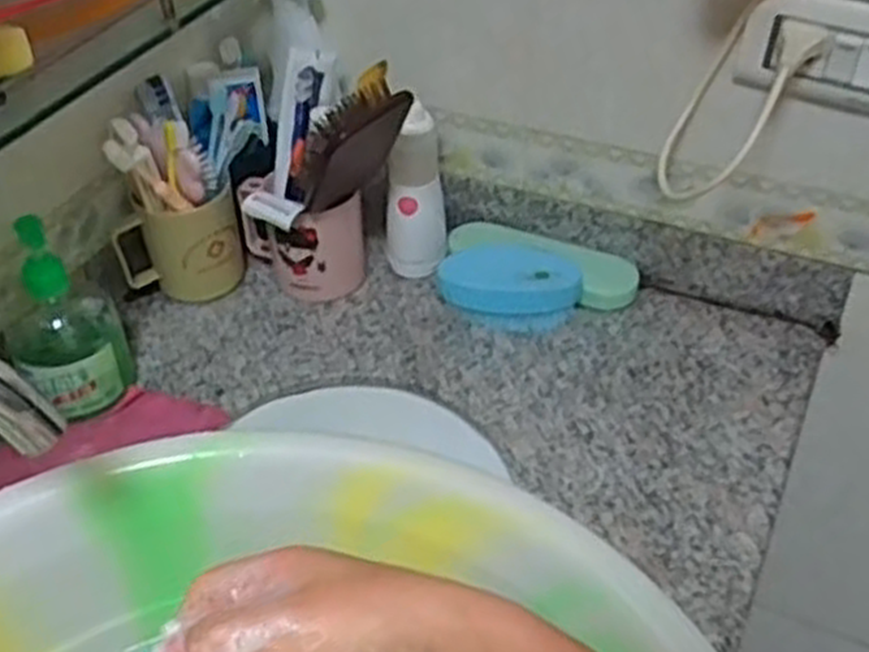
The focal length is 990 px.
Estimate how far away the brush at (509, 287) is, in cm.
82.6
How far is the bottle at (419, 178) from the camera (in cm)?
85.7
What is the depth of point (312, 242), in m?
0.83
